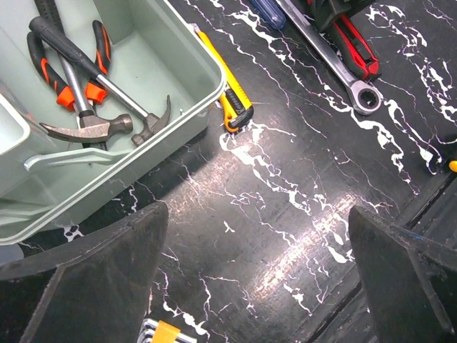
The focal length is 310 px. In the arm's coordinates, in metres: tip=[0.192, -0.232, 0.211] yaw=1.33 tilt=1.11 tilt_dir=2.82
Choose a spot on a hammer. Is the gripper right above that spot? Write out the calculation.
Hammer: at (154, 123)
Going straight down, the gripper lands at: (229, 230)
Offset right in the picture ≈ -0.085 m
Offset up in the picture ≈ 0.112 m
Picture right, in the arm's axes = (cos(yaw), sin(yaw)) = (cos(1.33), sin(1.33)) = (0.238, 0.971)
Picture up, in the arm's axes = (-sin(yaw), cos(yaw)) = (-0.971, 0.238)
Move = offset right × picture right + offset up × picture up = -0.085 × (0.238, 0.971) + 0.112 × (-0.971, 0.238) = (-0.129, -0.056) m
Goal = tip + move = (0.192, -0.232) + (-0.129, -0.056) = (0.063, -0.288) m
Distance to move = √((-0.129)² + (-0.056)²) = 0.141 m
Lined up (within 0.02 m)? 0.141 ≥ 0.02, so no
